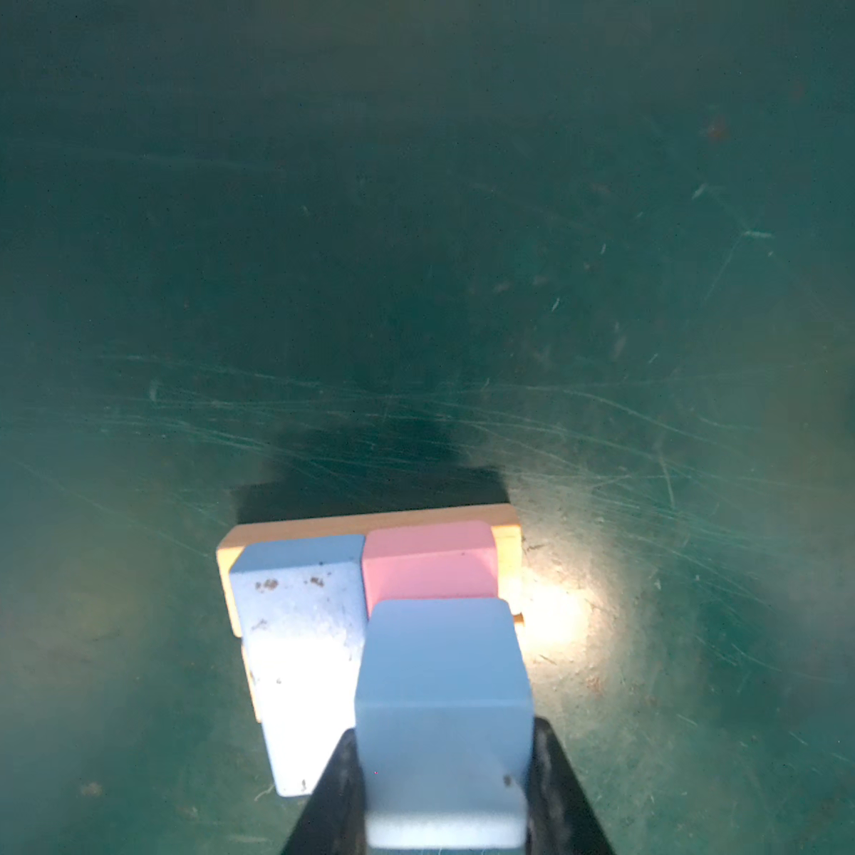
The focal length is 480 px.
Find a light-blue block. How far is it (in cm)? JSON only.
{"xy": [443, 692], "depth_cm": 8.0}
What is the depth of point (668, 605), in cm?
14.1
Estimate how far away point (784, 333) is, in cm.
11.9
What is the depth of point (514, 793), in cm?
8.1
